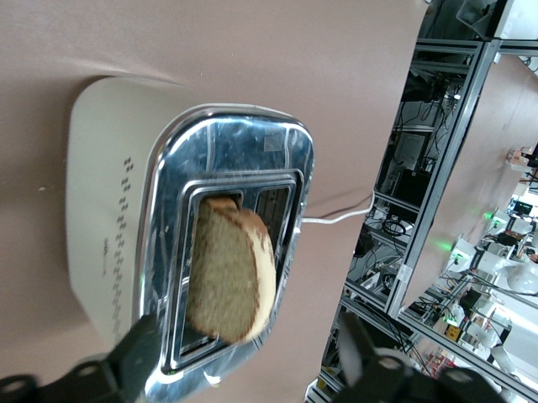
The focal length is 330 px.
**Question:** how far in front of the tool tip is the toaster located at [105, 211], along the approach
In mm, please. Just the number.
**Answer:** 72

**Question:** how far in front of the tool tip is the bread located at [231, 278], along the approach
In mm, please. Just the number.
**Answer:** 53

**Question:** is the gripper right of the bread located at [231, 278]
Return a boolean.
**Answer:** True

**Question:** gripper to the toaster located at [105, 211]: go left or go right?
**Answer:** left

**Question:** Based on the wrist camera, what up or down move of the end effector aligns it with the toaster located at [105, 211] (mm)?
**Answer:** up: 46

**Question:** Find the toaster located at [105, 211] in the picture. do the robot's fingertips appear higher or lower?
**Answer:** Lower

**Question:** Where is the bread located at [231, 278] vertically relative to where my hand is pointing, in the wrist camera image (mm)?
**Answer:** up: 3

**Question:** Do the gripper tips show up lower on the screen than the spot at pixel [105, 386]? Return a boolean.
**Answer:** False

